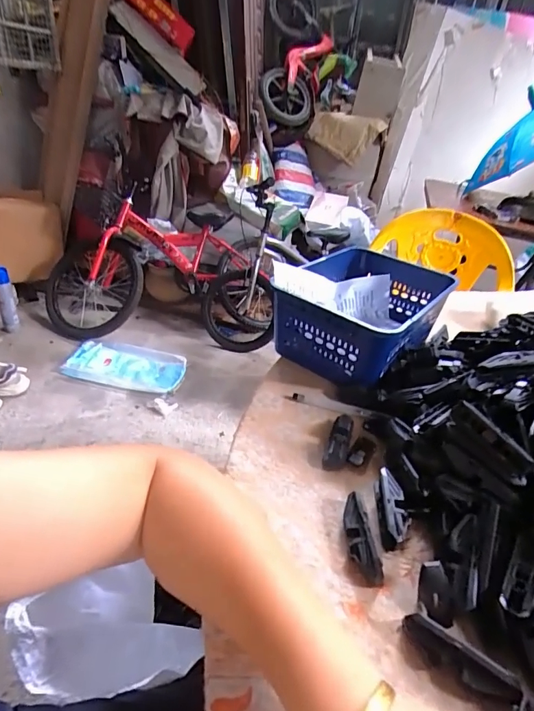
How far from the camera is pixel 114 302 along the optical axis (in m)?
1.89

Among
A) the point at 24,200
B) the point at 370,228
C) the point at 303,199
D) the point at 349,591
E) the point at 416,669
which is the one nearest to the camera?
the point at 416,669

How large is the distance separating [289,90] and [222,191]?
75.4cm

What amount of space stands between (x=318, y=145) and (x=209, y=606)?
2.63m

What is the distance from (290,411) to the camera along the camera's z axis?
0.46 metres

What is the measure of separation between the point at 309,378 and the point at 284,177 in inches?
81.86

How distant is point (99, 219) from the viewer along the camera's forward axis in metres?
1.78

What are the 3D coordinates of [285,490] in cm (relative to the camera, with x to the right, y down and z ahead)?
(1.7, 12.1, 37.0)

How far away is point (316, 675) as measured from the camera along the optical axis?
0.20 meters

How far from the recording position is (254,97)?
1749 mm

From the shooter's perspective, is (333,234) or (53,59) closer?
(53,59)

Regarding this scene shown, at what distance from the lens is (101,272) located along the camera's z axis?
1853 millimetres

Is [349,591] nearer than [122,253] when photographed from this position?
Yes

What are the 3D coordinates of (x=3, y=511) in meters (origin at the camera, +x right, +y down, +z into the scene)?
(-0.143, 0.084, 0.226)

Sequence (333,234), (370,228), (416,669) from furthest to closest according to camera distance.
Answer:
(370,228), (333,234), (416,669)

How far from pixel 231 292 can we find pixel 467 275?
3.425 ft

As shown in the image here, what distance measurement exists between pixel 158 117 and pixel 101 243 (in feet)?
1.86

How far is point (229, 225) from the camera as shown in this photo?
2.05 metres

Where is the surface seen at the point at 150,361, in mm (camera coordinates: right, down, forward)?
(-479, 26, 1716)

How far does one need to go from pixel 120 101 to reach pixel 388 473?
5.577 feet

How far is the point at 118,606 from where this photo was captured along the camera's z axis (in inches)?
25.22

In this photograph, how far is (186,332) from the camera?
201.1 cm

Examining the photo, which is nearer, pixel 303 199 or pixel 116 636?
pixel 116 636
